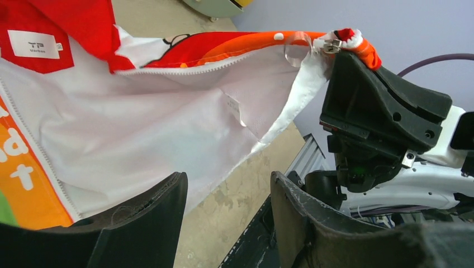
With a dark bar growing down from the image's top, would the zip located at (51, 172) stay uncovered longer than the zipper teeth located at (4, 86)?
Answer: yes
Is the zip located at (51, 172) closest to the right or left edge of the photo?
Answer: left
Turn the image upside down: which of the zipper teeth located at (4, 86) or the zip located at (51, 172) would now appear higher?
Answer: the zip
